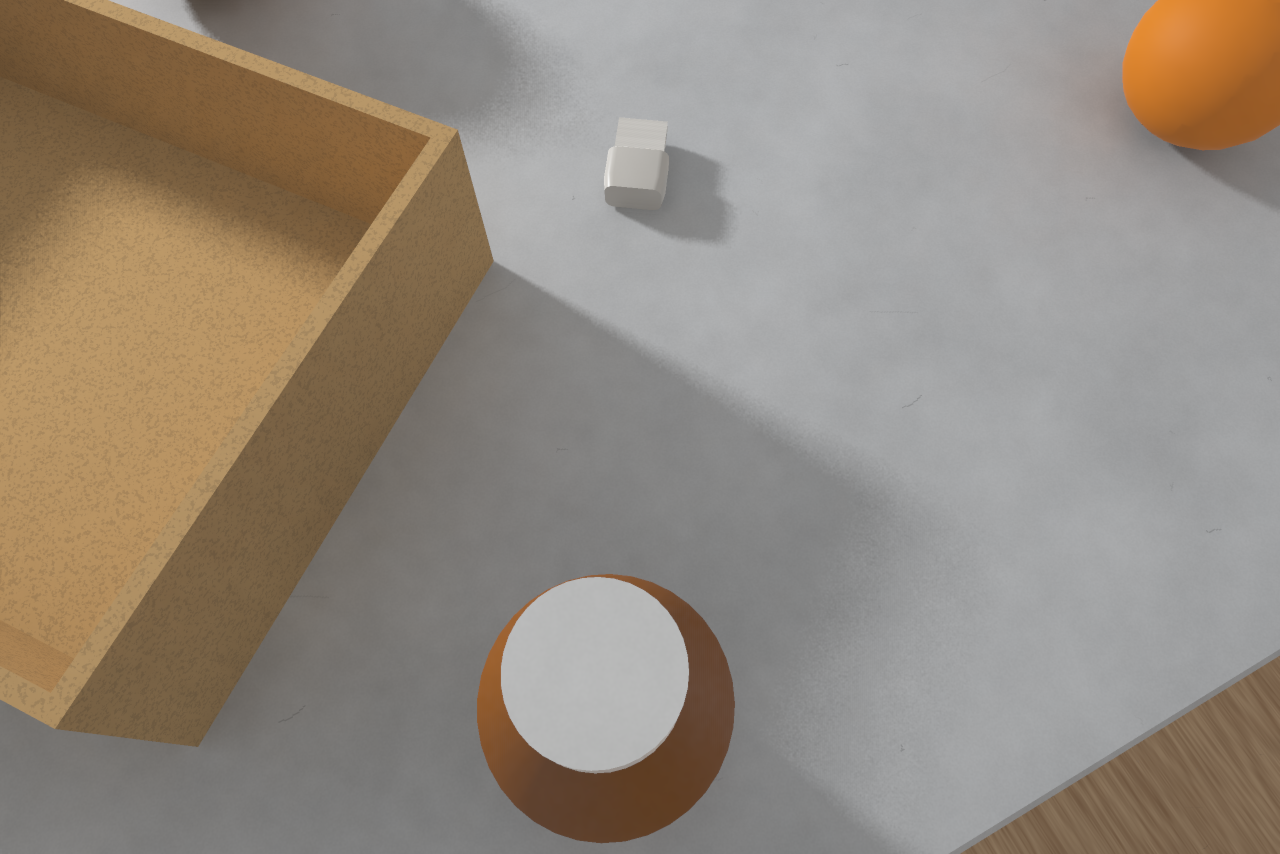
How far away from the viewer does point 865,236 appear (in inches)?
14.10

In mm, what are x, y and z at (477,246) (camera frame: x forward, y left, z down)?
(334, 61, -68)

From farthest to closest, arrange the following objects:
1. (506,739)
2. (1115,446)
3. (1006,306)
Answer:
(1006,306)
(1115,446)
(506,739)

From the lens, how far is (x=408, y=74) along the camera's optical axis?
0.39 m

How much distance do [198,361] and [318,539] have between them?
8.8 cm

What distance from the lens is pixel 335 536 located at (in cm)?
31.0

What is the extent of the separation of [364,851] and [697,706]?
16.1 cm

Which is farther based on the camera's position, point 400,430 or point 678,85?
point 678,85

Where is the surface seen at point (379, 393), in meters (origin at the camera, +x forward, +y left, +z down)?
(0.306, 0.089, -0.012)

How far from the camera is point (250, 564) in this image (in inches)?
10.61

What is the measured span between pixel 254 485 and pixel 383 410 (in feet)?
0.22

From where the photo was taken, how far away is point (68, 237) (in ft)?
1.17

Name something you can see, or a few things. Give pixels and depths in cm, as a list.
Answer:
- plug (637, 165): 35.4 cm

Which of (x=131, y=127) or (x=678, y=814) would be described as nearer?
(x=678, y=814)

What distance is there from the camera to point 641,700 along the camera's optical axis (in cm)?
14.0

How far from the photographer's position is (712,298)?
13.66 inches

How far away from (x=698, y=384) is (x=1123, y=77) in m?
0.22

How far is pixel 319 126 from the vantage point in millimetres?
308
